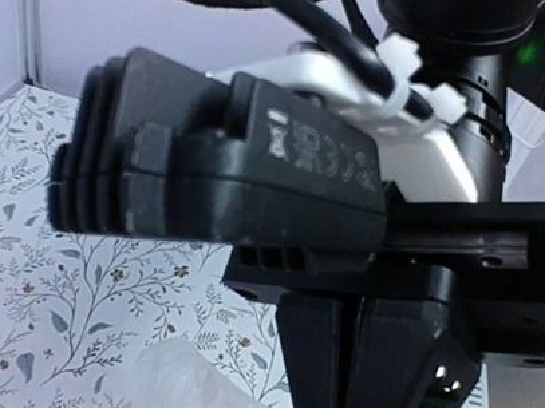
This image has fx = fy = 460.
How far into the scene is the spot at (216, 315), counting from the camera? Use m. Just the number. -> 0.490
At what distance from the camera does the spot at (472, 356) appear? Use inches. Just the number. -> 4.8
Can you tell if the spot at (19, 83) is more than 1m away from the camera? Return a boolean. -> False
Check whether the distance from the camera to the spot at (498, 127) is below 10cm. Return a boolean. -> False
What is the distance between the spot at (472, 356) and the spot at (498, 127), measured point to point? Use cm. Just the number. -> 7.6
